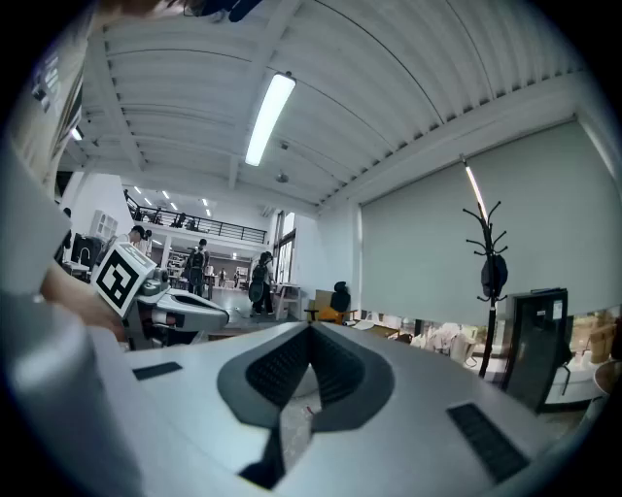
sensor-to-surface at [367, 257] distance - 7.7 ft.
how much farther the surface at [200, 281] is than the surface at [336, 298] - 2.9 ft.
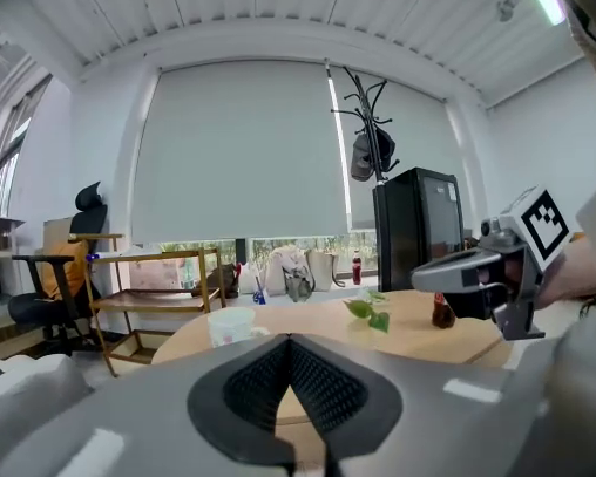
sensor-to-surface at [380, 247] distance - 2.9 ft.
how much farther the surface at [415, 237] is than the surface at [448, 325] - 1.6 ft.
